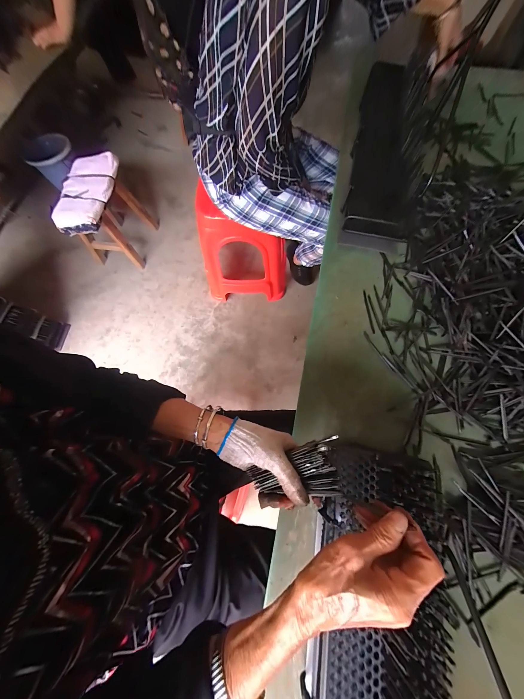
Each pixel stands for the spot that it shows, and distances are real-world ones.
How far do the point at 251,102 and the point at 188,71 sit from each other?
3.126ft

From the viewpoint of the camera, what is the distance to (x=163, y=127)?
1.61 m

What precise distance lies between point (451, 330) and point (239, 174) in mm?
684

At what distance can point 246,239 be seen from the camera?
880 millimetres

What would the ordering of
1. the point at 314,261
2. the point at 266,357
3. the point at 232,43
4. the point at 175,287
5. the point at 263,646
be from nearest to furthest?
the point at 263,646 → the point at 232,43 → the point at 314,261 → the point at 266,357 → the point at 175,287

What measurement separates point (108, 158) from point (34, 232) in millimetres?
837

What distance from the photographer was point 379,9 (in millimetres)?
806

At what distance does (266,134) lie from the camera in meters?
0.56

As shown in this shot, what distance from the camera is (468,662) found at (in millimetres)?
338

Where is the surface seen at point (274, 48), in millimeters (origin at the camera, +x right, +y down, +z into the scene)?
(24, -574, 435)

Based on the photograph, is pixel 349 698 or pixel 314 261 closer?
pixel 349 698

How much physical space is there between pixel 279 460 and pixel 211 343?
929 mm

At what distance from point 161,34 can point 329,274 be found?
66.78 inches

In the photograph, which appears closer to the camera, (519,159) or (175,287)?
(519,159)

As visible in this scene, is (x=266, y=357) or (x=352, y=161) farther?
(x=266, y=357)

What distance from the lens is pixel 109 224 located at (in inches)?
44.05

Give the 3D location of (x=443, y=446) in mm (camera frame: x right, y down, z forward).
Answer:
(340, 182, 425)

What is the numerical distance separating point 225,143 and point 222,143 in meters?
0.01

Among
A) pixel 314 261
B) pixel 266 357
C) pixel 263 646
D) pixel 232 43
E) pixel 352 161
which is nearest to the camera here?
pixel 263 646

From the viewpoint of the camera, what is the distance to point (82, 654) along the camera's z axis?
0.19 metres

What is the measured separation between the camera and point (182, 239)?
4.536ft

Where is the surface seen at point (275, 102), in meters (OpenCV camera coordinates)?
(0.028, -0.527, 0.485)

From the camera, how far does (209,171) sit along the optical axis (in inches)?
26.62
